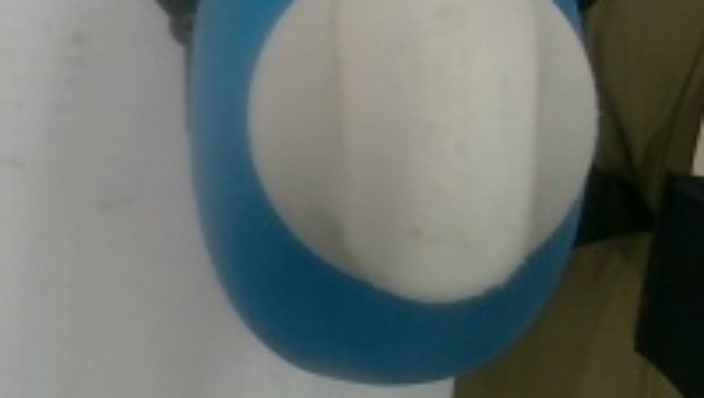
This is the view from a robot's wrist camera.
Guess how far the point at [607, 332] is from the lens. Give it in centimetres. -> about 49.3 centimetres
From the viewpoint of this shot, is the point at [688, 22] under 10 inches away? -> no
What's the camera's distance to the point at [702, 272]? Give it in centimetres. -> about 9.3 centimetres
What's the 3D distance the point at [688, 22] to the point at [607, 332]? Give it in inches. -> about 7.4 inches
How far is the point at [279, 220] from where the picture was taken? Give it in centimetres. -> about 8.8 centimetres
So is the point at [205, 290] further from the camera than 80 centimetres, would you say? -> no
